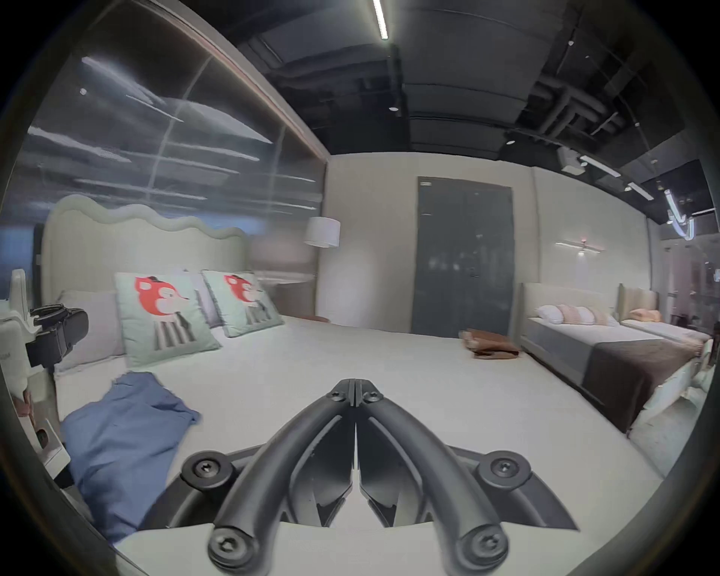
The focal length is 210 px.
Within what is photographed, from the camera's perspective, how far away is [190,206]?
1055mm

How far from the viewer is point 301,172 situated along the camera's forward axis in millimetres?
2391

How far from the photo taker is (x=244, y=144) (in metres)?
1.403

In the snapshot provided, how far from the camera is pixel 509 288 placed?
2482 mm

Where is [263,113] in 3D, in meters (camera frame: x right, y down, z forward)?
(-0.957, -1.751, 1.497)

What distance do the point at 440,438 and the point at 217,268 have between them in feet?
5.072

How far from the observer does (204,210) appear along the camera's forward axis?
118.3 cm

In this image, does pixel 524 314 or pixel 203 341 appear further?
pixel 524 314

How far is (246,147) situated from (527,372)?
2.459 meters

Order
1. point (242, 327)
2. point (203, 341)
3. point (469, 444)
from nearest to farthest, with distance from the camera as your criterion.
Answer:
point (469, 444)
point (203, 341)
point (242, 327)

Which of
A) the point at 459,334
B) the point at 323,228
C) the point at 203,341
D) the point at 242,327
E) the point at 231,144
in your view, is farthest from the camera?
the point at 459,334

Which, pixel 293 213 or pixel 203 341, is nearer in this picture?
pixel 203 341

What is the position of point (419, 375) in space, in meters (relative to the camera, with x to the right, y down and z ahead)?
(0.210, 0.309, 0.703)

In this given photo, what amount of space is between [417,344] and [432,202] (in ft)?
7.600

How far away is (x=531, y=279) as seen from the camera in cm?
237.8

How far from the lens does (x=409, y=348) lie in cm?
101.5

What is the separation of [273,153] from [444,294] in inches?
105.52

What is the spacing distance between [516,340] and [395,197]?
2.629 metres

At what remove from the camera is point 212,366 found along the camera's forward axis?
59.5 cm

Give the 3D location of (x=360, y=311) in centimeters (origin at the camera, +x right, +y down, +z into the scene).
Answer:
(1.1, 31.7, 299.6)

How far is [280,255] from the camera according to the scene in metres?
2.204

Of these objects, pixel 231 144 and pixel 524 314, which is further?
pixel 524 314

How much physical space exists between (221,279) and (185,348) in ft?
1.697
